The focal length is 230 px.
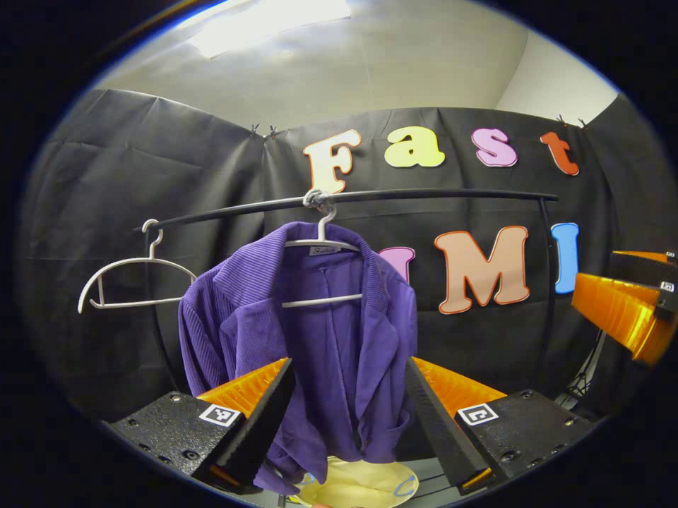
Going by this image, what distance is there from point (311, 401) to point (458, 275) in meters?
0.530

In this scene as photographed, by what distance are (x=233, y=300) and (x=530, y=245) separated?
29.89 inches

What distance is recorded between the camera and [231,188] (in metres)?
0.817

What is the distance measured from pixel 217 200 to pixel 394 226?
65.1 centimetres

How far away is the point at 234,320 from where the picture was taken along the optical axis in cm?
21.4

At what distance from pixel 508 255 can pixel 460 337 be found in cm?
31.6

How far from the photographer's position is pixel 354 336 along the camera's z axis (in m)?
0.329

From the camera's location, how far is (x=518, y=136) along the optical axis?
56.1 centimetres

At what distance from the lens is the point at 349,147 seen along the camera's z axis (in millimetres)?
814

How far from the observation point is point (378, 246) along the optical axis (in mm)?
707

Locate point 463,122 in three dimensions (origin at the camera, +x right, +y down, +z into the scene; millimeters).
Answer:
(481, -598, 648)

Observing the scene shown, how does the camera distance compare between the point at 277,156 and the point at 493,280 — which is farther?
the point at 277,156

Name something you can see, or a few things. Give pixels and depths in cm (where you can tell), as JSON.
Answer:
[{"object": "purple jacket", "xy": [315, 339], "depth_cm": 30.6}, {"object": "dark horizontal rail", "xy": [393, 195], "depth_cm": 32.1}, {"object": "hamper", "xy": [357, 483]}, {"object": "white hanger", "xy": [323, 244]}]

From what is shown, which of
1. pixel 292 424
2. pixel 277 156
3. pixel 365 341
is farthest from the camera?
pixel 277 156

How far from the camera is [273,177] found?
0.967 m

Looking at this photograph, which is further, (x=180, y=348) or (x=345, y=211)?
(x=345, y=211)

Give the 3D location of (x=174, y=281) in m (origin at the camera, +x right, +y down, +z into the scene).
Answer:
(-0.493, 0.091, 0.539)

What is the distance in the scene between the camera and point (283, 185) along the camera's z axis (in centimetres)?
93.6
